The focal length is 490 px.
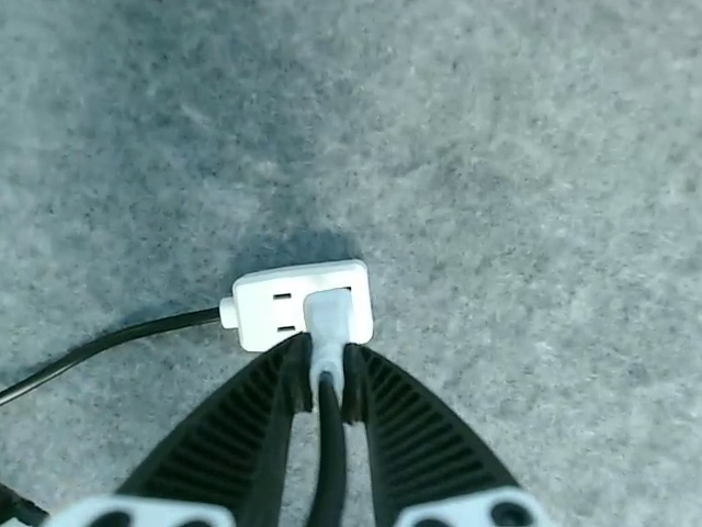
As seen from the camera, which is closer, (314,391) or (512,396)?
(314,391)

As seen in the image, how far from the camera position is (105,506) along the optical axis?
0.073 metres

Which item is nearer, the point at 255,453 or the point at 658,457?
the point at 255,453

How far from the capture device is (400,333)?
0.640 ft

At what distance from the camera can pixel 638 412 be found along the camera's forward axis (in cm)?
19.8

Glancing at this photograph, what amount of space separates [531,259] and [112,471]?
0.191m

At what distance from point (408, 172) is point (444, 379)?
0.271 feet

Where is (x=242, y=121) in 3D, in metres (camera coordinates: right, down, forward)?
(-0.046, -0.054, 0.188)

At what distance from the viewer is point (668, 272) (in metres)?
0.193

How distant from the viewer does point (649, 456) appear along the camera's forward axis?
20.0cm

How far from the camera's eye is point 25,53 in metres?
0.189

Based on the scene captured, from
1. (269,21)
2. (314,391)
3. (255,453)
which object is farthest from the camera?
(269,21)

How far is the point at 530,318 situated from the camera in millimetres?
194

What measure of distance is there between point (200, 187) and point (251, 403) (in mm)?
114

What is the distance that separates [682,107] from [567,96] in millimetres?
44

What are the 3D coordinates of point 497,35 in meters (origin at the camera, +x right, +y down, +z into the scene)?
(0.049, -0.084, 0.183)

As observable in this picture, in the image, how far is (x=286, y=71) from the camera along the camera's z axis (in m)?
0.186
